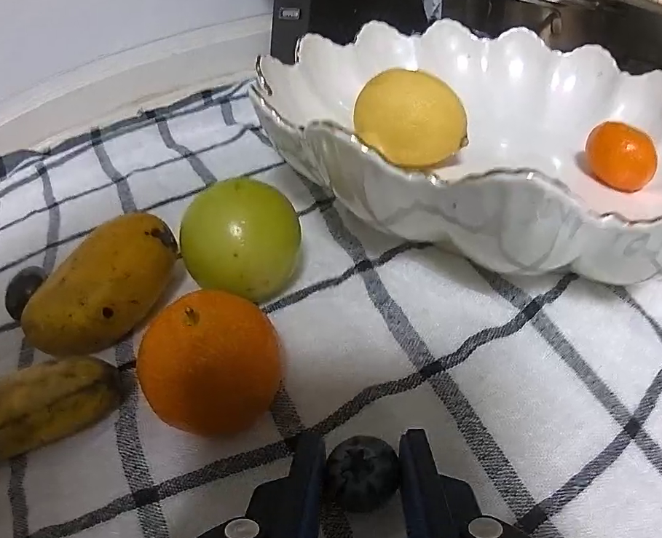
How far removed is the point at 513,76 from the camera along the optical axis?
30.8 cm

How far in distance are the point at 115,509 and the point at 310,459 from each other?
2.85 inches

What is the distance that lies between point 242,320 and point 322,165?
0.227ft

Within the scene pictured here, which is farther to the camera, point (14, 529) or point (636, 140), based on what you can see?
point (636, 140)

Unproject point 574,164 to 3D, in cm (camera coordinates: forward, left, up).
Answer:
(25.1, -15.3, 7.1)

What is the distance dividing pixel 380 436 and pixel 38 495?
0.404ft

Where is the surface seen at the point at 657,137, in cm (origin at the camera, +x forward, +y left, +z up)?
(23.8, -21.9, 9.8)

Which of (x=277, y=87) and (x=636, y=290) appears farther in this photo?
(x=277, y=87)

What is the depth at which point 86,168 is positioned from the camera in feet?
1.026

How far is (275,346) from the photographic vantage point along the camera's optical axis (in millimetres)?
135

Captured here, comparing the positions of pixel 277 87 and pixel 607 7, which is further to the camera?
pixel 607 7

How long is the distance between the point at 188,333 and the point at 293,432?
46 millimetres

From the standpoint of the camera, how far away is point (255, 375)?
125 mm

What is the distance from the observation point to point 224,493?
12.0 cm

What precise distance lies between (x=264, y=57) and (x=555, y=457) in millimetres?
236

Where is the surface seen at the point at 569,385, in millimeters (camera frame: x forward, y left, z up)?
(139, -84, -39)

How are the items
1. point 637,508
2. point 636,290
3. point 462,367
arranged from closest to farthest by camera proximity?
point 637,508 → point 462,367 → point 636,290

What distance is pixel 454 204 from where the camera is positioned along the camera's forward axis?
0.437 ft

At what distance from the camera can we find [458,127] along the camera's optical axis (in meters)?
0.223

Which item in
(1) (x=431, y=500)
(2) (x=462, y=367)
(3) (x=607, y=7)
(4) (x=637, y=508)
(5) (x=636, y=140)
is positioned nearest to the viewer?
(1) (x=431, y=500)

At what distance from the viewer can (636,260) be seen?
0.130 m

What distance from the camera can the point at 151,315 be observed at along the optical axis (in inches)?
7.11

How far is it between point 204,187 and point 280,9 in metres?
0.273
